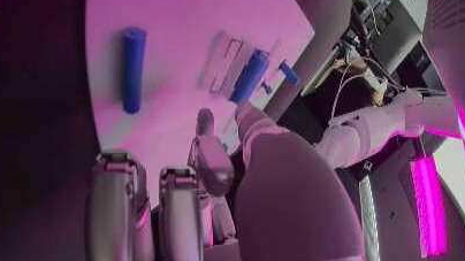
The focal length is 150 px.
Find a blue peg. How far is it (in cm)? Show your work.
Location: (134, 68)
Edge pixels: (134, 27), (134, 113)
Size in pixels = 113 − 27 = 86 px
Real size ≈ 4.8 cm
Distance = focal length × real size / size in pixels = 150 × 4.8 / 86 = 8.4 cm
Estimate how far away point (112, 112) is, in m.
0.097
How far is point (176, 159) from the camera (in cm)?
24.0
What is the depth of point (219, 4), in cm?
10.5
